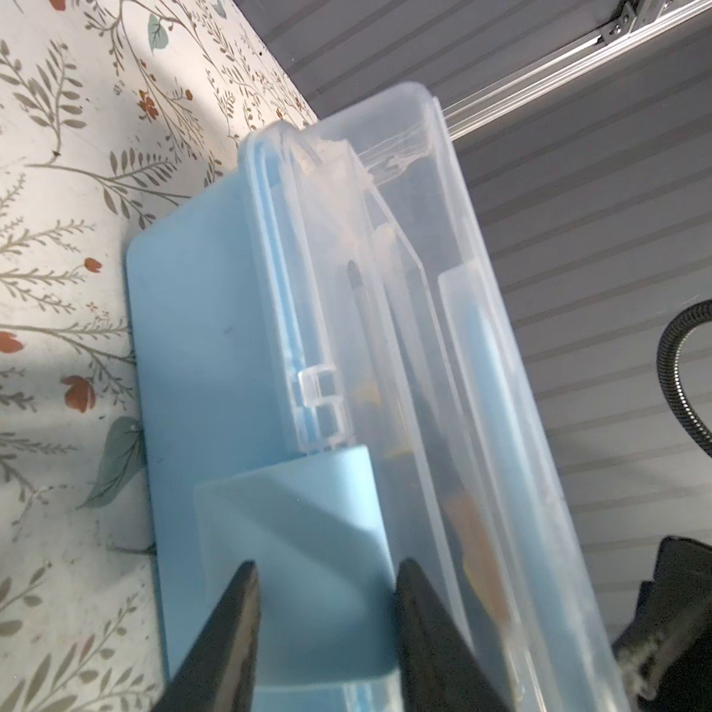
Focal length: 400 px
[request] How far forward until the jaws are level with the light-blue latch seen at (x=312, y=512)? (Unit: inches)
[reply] 0.3 in
